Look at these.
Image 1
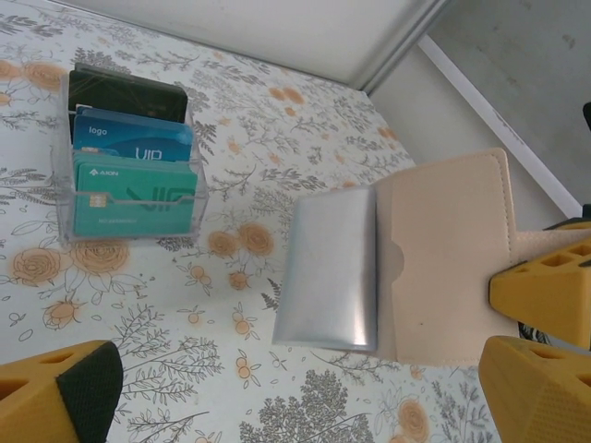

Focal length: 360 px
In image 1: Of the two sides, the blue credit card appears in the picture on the left.
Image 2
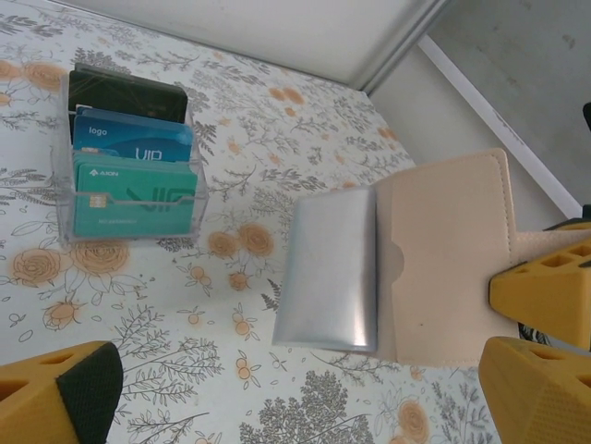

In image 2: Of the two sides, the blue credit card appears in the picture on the left.
